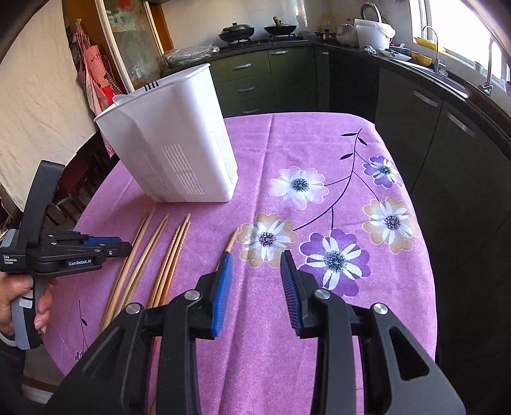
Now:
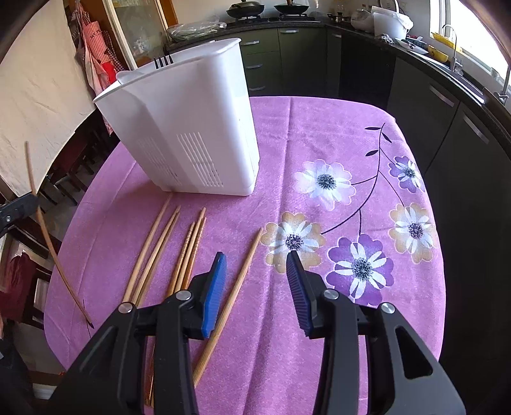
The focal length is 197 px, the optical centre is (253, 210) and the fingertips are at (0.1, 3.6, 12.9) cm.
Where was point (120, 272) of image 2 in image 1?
[114, 274]
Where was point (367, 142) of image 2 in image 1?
[342, 147]
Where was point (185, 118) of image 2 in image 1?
[167, 133]
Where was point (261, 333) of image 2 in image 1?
[235, 324]
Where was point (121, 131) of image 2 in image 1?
[118, 146]
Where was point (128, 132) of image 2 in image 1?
[123, 147]
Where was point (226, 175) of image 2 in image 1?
[205, 183]
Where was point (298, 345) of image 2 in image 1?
[272, 336]
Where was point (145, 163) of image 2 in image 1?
[139, 176]
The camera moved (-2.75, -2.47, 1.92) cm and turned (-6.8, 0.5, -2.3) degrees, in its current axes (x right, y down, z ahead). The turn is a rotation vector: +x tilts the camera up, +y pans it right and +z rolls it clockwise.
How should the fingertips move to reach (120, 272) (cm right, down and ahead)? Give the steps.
Same point in image 1: (114, 274)
Lens distortion: large, but it has little effect on this depth
With the camera's turn undone = (114, 274) rotated by (6.8, -0.5, 2.3) degrees = (114, 244)
Parallax in y = 244 - 272 = -28 px
Pixels from centre = 244 - 210 = 34 px
Depth = (focal length × move down - pixels from centre × move ahead) / parallax = (197 × (-2.47) - 34 × 1.92) / (-28) = (-486.59 - 65.28) / (-28) = -551.87 / (-28) = 19.7 cm
Right of the camera ≈ -16.7 cm
Down from the camera ≈ 7.8 cm
From the fingertips = (right, down, depth) - fingertips = (-16.7, 7.8, 19.7) - (0.1, 3.6, 12.9) = (-16.8, 4.2, 6.8) cm
Between the fingers? no
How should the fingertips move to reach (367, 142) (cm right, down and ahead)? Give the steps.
Same point in image 1: (342, 147)
Lens distortion: too large to triangulate
Depth ≈ 24.4 cm
Right of the camera ≈ 16.9 cm
Down from the camera ≈ -10.1 cm
From the fingertips = (right, down, depth) - fingertips = (16.9, -10.1, 24.4) - (0.1, 3.6, 12.9) = (16.8, -13.7, 11.5) cm
Between the fingers? no
